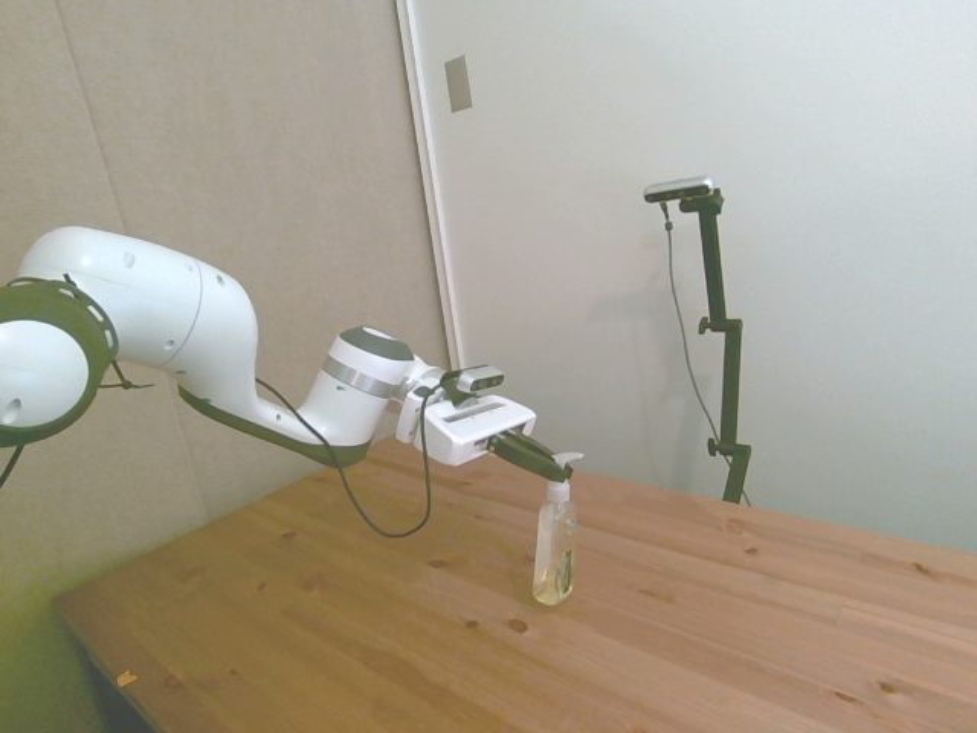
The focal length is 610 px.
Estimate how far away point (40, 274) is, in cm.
46.8
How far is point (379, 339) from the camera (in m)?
0.746
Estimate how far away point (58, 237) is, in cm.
48.2
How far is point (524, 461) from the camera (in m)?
0.741
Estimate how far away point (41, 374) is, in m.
0.399
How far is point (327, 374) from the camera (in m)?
0.741
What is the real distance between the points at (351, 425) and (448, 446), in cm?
12.9
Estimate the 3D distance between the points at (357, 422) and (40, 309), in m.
0.377
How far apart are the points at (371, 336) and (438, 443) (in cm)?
15.8
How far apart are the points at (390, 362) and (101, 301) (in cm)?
32.3
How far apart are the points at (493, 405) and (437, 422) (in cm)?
14.5
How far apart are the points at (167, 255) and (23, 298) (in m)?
0.148
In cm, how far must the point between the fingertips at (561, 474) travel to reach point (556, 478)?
0.9
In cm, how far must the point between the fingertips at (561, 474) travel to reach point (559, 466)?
1.2
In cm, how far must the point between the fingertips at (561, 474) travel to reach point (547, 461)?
2.3
